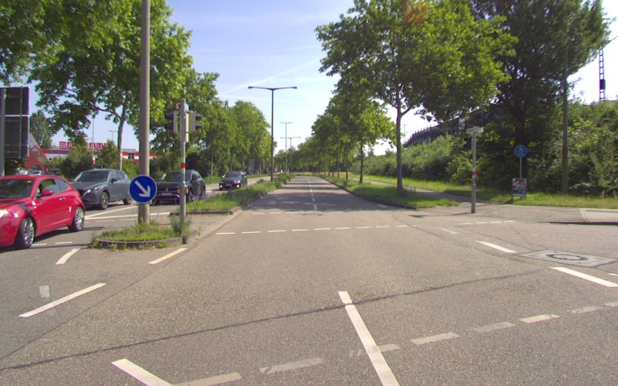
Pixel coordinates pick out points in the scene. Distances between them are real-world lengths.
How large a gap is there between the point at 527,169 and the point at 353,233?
25.8 m

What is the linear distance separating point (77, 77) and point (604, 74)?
40.3m

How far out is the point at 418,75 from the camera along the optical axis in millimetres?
25068

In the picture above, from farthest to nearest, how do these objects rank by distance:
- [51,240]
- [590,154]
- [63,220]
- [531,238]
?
[590,154] → [531,238] → [63,220] → [51,240]

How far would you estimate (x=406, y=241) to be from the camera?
10684 mm

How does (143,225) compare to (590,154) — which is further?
(590,154)

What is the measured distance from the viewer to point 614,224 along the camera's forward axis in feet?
50.5

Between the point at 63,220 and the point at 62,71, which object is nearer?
the point at 63,220

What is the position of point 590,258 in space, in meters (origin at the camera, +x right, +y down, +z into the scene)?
(5.28, 1.17, 8.84)

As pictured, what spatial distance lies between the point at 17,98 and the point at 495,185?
34.7 metres

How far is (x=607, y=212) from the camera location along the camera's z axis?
18540mm

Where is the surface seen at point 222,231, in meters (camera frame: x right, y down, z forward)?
(-2.26, 0.97, 11.51)

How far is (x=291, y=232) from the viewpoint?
11.5 metres

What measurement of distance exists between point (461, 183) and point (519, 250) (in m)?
35.7

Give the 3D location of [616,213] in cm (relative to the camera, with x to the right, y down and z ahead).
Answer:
(1203, 73, 1842)

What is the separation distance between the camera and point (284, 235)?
35.7 ft

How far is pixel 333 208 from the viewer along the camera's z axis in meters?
20.0

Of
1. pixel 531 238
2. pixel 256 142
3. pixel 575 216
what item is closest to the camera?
pixel 531 238

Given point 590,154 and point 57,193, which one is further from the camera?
point 590,154

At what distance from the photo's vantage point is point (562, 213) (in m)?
18.4

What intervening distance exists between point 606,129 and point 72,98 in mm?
33259

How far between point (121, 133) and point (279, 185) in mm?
17243

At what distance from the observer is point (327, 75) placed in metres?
25.5
